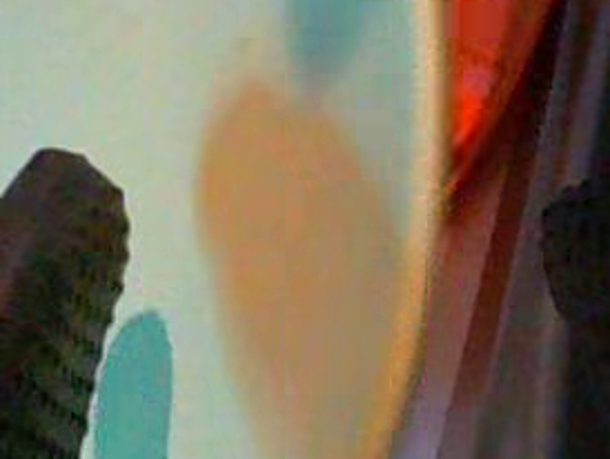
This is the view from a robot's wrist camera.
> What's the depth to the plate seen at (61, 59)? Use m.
About 0.152 meters from the camera.
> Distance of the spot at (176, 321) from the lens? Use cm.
Roughly 12.4 centimeters from the viewpoint.
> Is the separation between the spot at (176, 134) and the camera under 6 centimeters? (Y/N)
N
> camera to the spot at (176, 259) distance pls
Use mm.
Roughly 127 millimeters from the viewpoint.
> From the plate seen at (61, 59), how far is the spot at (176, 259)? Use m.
I'd say 0.049 meters.
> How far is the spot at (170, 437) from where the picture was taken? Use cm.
I'd say 12.1 centimeters.
